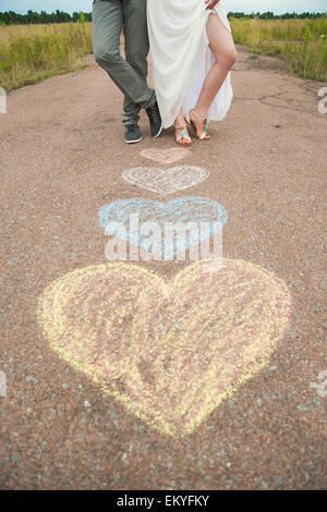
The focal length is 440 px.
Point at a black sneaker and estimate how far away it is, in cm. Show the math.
Position in the image: (155, 120)
Edges: (153, 105), (157, 136)
Size in the image = √((157 − 153)² + (136 − 105)²) = 31 px
True size ≈ 17.4 cm
Depth = focal length × true size ÷ size in the image = 440 × 17.4 ÷ 31 = 247.0 cm
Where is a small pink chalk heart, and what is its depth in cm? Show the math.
Position in the image: (166, 155)
Edges: (140, 154), (191, 154)
Size in the image = 191 − 140 = 51 px
True size ≈ 25.6 cm
Depth = focal length × true size ÷ size in the image = 440 × 25.6 ÷ 51 = 220.9 cm
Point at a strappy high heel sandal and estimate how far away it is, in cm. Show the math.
Position in the image: (194, 128)
Edges: (190, 110), (207, 139)
Size in the image = √((207 − 190)² + (139 − 110)²) = 34 px
True size ≈ 18.5 cm
Depth = focal length × true size ÷ size in the image = 440 × 18.5 ÷ 34 = 239.4 cm
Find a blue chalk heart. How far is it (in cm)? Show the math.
Position in the image: (165, 218)
Edges: (99, 218), (226, 220)
Size in the image = √((226 − 99)² + (220 − 218)²) = 127 px
True size ≈ 49.4 cm
Depth = focal length × true size ÷ size in the image = 440 × 49.4 ÷ 127 = 171.1 cm
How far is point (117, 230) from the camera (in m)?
1.609
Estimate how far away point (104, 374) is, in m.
1.182
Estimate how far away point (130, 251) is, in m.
1.516
